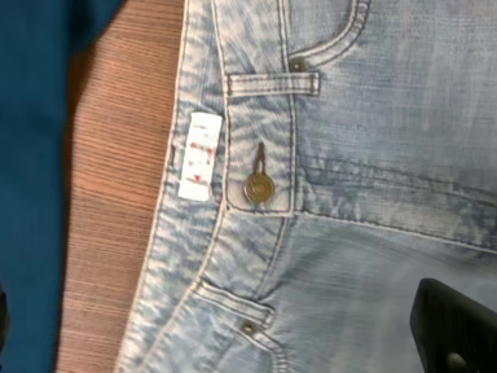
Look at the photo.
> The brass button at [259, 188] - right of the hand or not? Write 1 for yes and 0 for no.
1
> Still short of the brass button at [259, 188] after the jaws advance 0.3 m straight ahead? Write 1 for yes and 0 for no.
0
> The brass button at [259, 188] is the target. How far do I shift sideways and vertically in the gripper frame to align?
0.027 m to the right; 0.056 m down
